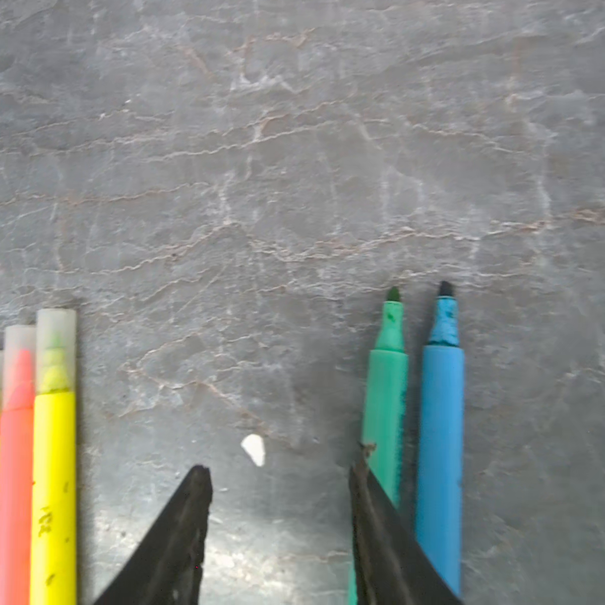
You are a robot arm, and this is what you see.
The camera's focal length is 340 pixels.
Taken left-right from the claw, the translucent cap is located 9.7 cm to the left.
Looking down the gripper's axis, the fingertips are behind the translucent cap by 6.6 cm.
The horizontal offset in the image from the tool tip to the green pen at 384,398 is 4.3 cm to the right.
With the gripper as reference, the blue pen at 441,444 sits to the right.
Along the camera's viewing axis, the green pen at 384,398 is 13.1 cm out.
